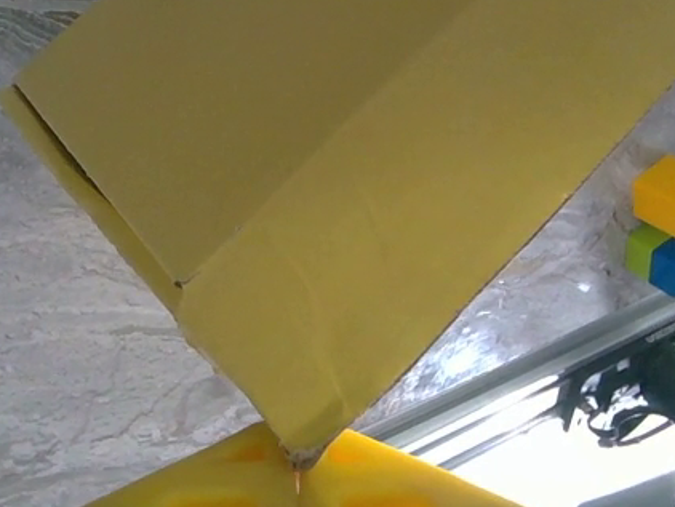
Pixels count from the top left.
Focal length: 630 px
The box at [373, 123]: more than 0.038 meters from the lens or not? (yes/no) Yes.
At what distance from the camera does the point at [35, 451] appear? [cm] I'd say 27.1 centimeters.
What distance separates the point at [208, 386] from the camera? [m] I'd estimate 0.306 meters.
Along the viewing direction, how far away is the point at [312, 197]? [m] Close to 0.079 meters.
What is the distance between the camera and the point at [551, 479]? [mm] That's 591 millimeters.
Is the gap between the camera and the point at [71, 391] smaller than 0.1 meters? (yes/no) No.
